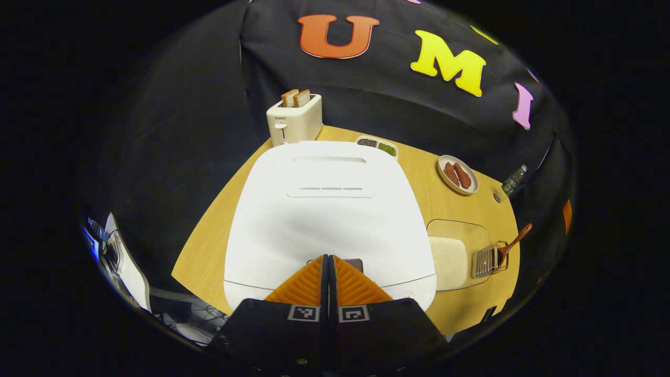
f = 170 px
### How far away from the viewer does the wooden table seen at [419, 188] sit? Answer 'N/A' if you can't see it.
Close to 42.7 centimeters.

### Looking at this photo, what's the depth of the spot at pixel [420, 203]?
I'd say 39.2 centimeters.

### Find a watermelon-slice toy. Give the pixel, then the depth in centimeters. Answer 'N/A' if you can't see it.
N/A

